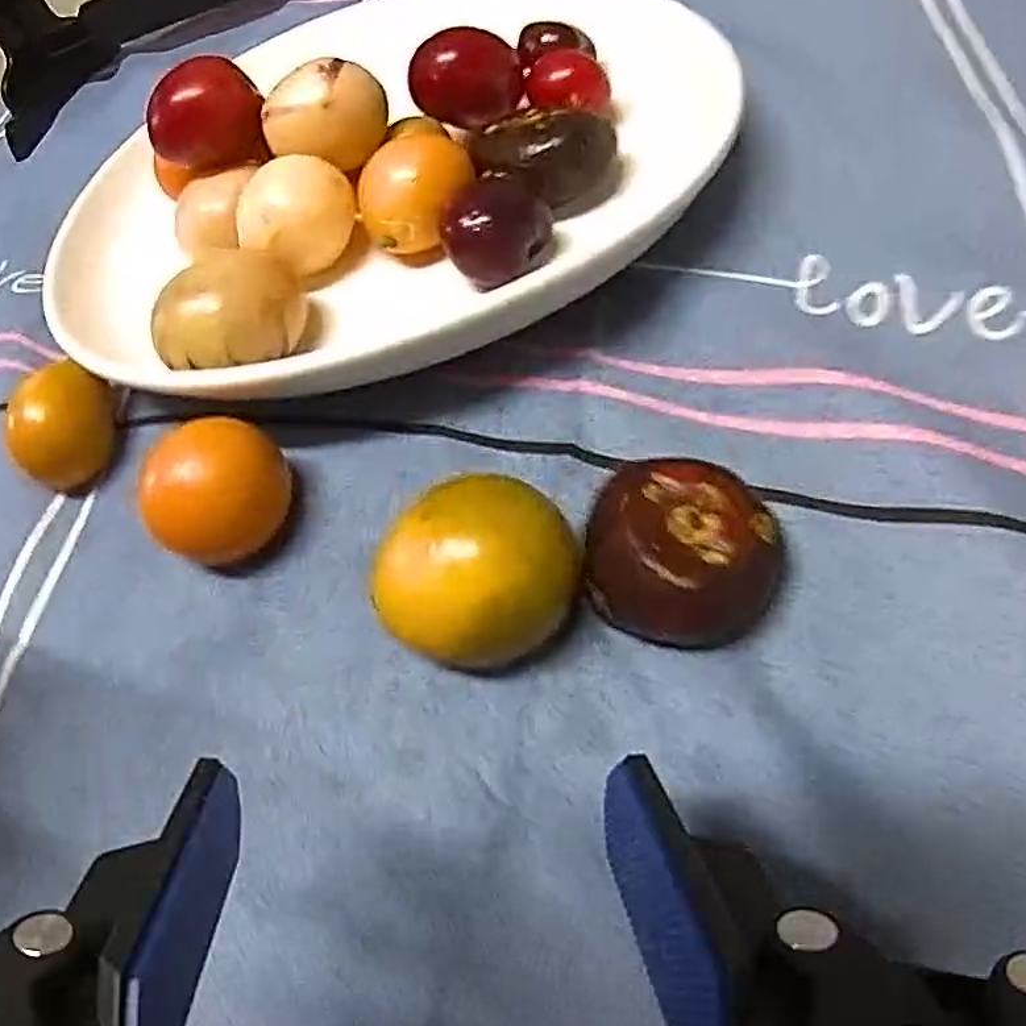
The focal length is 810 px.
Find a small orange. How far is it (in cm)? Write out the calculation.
Pixel: (214, 480)
Edges: (161, 545), (269, 437)
Apparent size = √((269 - 161)² + (545 - 437)²) = 153 px
Actual size ≈ 3.8 cm
Distance from the camera = focal length × actual size / apparent size = 810 × 3.8 / 153 = 20.1 cm
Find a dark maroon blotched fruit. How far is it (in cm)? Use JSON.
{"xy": [499, 229], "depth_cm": 20.3}
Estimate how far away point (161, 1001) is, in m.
0.07
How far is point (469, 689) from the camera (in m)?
0.17
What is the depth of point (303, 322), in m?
0.22
